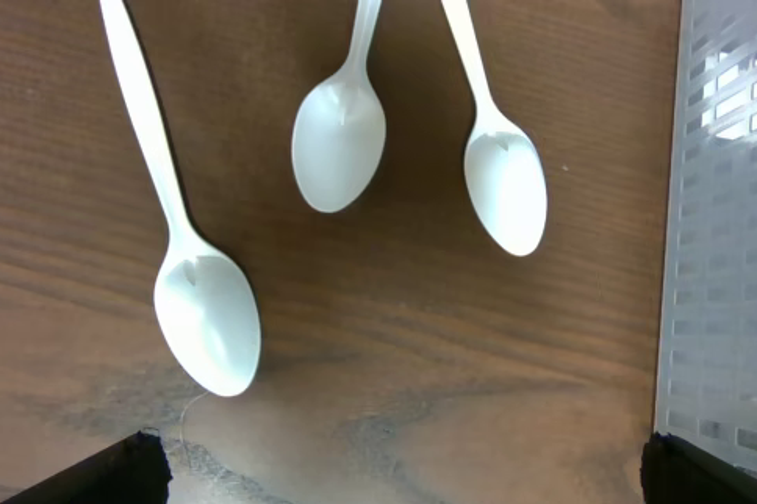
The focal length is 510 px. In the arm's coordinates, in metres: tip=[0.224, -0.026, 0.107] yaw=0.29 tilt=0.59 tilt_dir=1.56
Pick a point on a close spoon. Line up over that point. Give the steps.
Close spoon: at (202, 296)
Where the gripper would land: (340, 391)
Gap right in the image ≈ -0.056 m
Gap up in the image ≈ 0.037 m
Image right, in the arm's axes = (cos(yaw), sin(yaw)) = (cos(0.29), sin(0.29)) = (0.958, 0.286)
Image up, in the arm's axes = (-sin(yaw), cos(yaw)) = (-0.286, 0.958)
Move = gap right × image right + gap up × image up = -0.056 × (0.958, 0.286) + 0.037 × (-0.286, 0.958) = (-0.064, 0.019) m
Goal = tip + move = (0.224, -0.026) + (-0.064, 0.019) = (0.160, -0.007) m
Distance to move = √((-0.064)² + 0.019²) = 0.067 m
Lined up before the move (within 0.02 m)? 0.067 ≥ 0.02, so no
